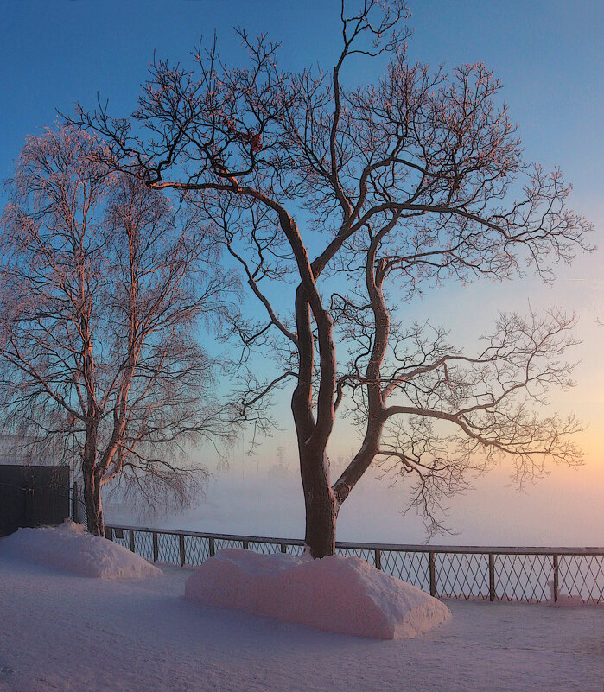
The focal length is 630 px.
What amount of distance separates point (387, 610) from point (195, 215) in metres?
10.1

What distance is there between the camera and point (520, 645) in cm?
678

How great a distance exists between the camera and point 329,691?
4.67 metres

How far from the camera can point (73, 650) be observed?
5.48 metres

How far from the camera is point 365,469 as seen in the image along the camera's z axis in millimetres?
11078

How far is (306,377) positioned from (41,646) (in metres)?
5.62

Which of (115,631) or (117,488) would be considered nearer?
(115,631)

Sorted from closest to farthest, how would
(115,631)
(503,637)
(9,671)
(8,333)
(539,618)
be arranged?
(9,671) → (115,631) → (503,637) → (539,618) → (8,333)

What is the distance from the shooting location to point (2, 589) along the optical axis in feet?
26.6

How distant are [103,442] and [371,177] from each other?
785cm

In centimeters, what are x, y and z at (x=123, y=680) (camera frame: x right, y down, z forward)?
(-136, 255, 478)

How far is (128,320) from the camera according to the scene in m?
14.0

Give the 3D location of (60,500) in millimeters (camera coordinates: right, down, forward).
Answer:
(-5894, 3781, 15344)

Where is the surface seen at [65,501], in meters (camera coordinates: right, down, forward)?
(-5.81, 3.82, 15.41)

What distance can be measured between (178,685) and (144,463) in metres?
9.85

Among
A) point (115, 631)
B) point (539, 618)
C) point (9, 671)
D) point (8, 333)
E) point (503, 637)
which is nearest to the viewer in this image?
point (9, 671)

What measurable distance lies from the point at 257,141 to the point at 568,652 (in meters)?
6.90

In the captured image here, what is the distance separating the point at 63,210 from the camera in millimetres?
13750

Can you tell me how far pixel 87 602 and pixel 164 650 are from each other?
99.0 inches

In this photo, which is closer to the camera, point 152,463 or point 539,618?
point 539,618

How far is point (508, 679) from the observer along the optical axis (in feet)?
15.8

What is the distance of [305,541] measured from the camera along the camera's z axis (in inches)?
399

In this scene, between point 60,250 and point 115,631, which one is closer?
point 115,631
